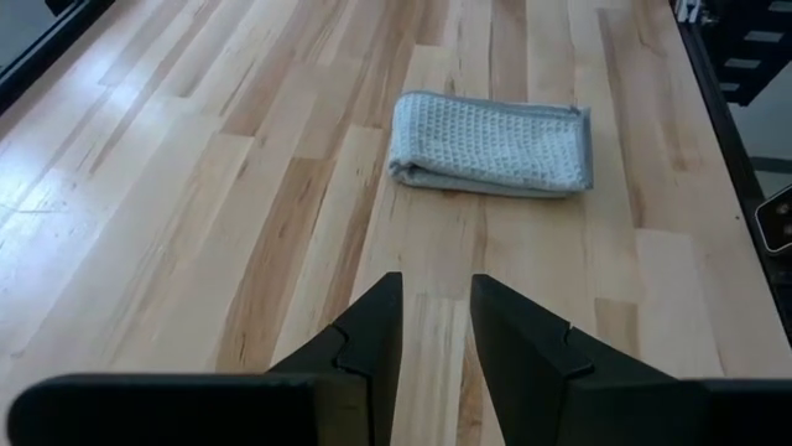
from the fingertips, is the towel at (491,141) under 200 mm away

No

